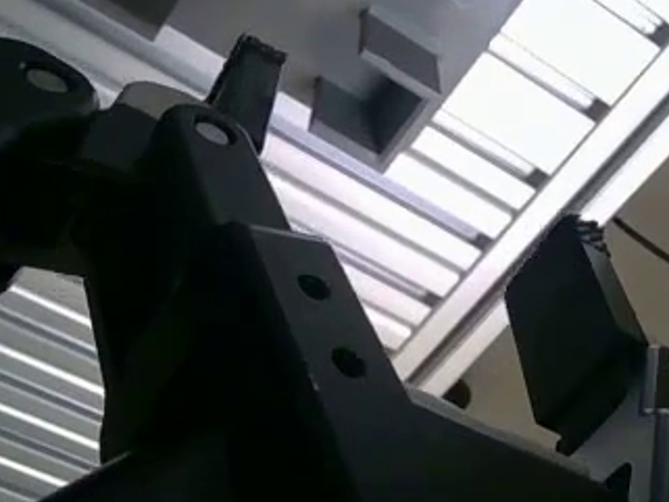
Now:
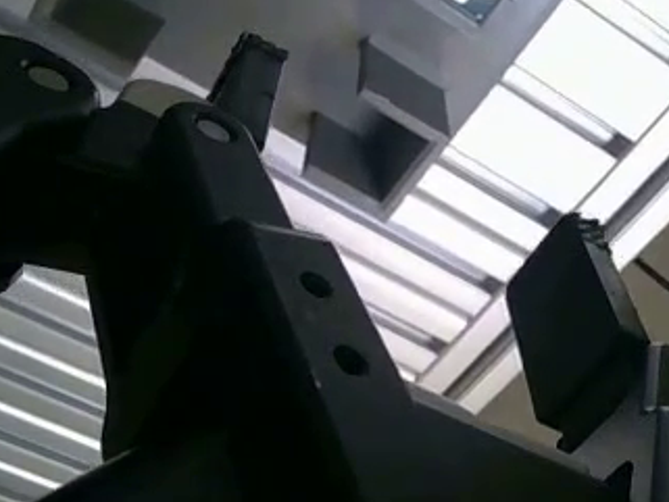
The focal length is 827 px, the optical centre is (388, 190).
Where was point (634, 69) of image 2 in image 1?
[610, 38]
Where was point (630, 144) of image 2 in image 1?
[607, 109]
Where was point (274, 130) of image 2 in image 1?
[281, 94]
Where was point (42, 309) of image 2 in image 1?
hidden
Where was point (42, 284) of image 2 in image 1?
hidden
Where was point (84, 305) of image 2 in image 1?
hidden
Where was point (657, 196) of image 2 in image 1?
[633, 157]
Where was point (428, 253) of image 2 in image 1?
[422, 210]
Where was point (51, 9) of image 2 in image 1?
out of view
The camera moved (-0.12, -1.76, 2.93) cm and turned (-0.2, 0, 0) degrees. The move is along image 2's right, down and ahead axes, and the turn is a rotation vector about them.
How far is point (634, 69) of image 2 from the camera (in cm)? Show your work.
Same point in image 1: (610, 38)
Lens distortion: small
Corrected for the turn = (610, 38) rotated by (0.2, 0, 0) degrees = (610, 35)
Parallax in y = 35 - 69 = -34 px
Pixels from centre = 35 - 190 = -155 px
Depth = (focal length × move down - pixels from centre × move ahead) / parallax = (827 × (-1.76) - (-155) × 2.93) / (-34) = (-1455.52 - (-454.15)) / (-34) = -1001.37 / (-34) = 29.5 cm
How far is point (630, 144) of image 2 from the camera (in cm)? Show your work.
Same point in image 1: (607, 109)
Lens distortion: small
Corrected for the turn = (607, 109) rotated by (0.2, 0, 0) degrees = (607, 106)
Parallax in y = 106 - 144 = -38 px
Pixels from centre = 106 - 190 = -84 px
Depth = (focal length × move down - pixels from centre × move ahead) / parallax = (827 × (-1.76) - (-84) × 2.93) / (-38) = (-1455.52 - (-246.12)) / (-38) = -1209.4 / (-38) = 31.8 cm
